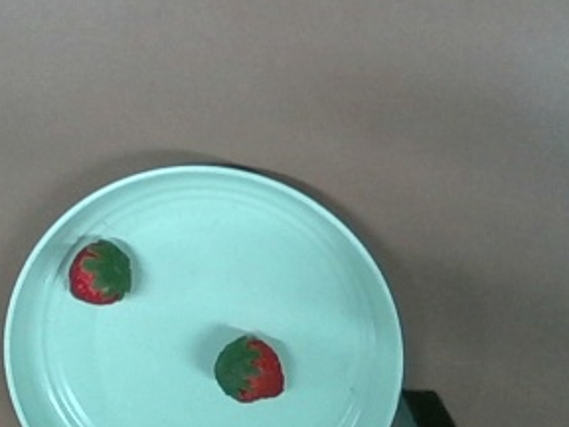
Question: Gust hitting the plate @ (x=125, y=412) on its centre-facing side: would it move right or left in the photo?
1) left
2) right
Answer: 1

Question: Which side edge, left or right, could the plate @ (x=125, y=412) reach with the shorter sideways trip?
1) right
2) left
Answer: 2

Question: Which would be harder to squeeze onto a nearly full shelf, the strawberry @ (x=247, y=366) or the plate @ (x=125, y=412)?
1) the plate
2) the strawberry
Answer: 1

